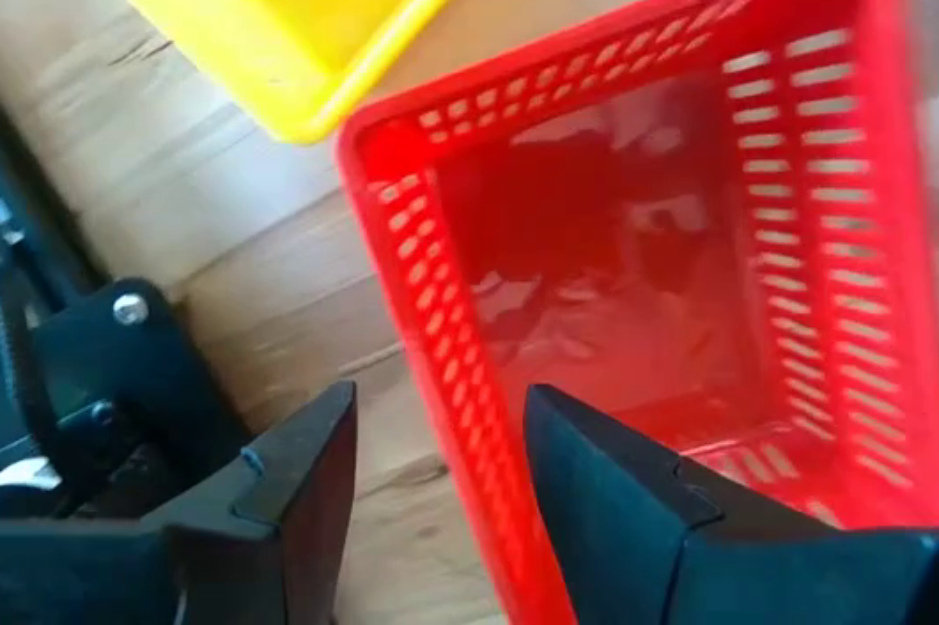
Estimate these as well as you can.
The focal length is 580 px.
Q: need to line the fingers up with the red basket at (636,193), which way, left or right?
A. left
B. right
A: B
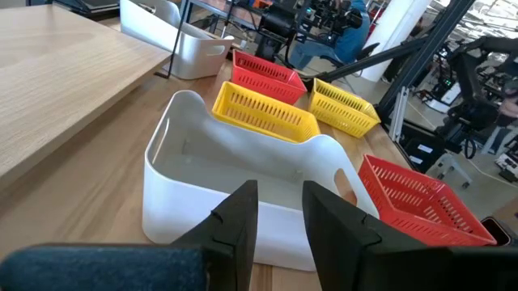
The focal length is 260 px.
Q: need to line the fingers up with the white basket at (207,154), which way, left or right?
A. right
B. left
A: B
